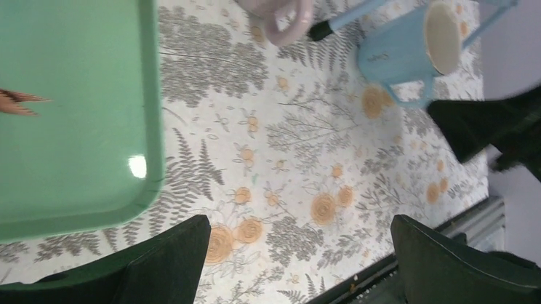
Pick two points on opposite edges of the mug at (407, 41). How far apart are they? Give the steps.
True size ≈ 9.7 cm
Edges: (385, 23), (447, 74)
Size in pixels = √((447 − 385)² + (74 − 23)²) = 80 px
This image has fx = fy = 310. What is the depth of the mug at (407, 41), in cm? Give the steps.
Depth = focal length × true size ÷ size in pixels = 310 × 9.7 ÷ 80 = 37.6 cm
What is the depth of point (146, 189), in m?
0.266
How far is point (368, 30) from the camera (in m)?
0.442
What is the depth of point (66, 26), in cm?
23.2
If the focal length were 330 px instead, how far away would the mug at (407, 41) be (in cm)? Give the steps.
Depth = focal length × true size ÷ size in pixels = 330 × 9.7 ÷ 80 = 40.0 cm
